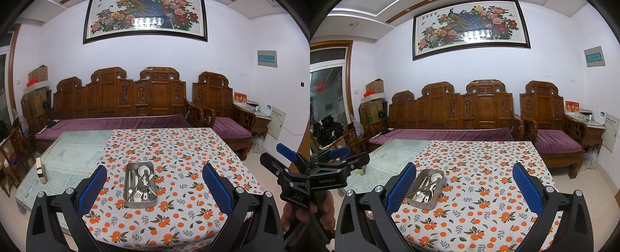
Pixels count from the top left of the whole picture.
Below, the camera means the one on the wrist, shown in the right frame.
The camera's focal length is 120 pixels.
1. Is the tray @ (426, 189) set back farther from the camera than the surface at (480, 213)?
yes
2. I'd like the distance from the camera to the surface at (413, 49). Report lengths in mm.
1519 millimetres from the camera.
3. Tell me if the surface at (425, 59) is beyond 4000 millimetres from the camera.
no
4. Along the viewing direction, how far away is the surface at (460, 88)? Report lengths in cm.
Approximately 159.9 centimetres.
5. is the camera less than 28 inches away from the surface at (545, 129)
no
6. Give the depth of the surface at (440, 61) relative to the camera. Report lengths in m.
Depth: 1.534 metres.
